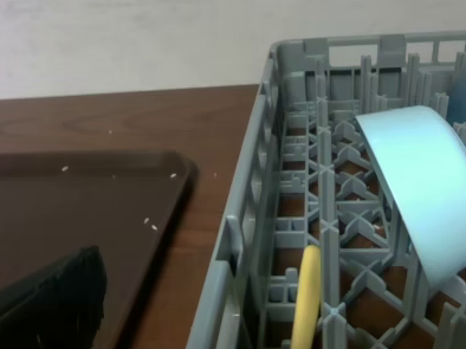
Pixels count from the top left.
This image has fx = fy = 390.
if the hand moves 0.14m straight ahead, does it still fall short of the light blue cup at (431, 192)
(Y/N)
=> N
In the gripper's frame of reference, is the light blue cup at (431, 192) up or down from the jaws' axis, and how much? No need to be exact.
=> Down by 4cm
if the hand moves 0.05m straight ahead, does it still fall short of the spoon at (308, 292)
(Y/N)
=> Y
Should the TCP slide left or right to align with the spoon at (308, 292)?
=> Right
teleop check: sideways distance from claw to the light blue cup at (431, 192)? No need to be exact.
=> Right by 7cm
